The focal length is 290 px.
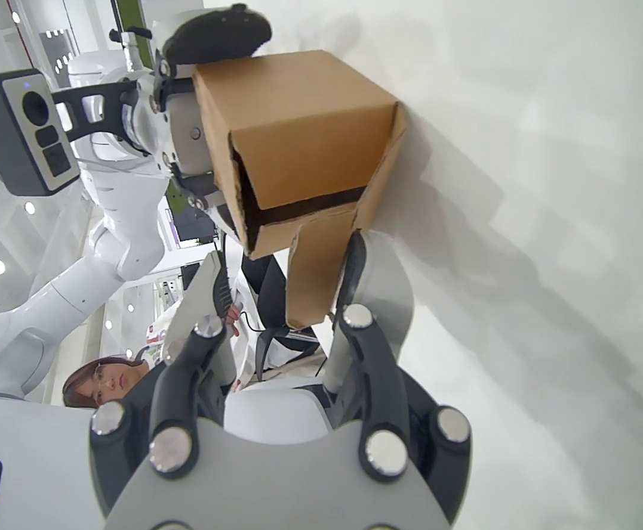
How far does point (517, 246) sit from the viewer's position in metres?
0.100

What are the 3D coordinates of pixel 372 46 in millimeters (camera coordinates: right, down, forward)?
(25, -106, 132)

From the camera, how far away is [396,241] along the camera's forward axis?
6.47 inches

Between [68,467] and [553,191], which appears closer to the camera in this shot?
[553,191]

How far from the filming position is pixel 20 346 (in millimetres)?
399

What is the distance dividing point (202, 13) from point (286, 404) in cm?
49.8

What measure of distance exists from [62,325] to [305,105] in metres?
0.577

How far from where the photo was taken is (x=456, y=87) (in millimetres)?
101

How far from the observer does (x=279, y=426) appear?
437mm

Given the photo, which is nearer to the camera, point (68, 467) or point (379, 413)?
point (379, 413)

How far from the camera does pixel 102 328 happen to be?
4595 mm

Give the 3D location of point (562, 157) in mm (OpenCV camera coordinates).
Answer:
(66, -30, 79)

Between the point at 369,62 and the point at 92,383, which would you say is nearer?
the point at 369,62

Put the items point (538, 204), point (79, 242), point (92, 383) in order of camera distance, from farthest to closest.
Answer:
point (79, 242) → point (92, 383) → point (538, 204)

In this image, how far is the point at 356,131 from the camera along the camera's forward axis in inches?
4.93

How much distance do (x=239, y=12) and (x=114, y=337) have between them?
591.8 cm

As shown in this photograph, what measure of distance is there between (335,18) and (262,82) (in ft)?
0.213

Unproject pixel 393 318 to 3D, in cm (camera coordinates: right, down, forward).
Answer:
(2.3, 1.7, 9.7)

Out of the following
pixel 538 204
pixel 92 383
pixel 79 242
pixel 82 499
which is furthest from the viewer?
pixel 79 242

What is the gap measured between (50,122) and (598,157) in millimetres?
247

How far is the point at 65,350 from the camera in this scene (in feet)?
13.569

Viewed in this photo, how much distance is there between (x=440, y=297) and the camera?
0.144 meters
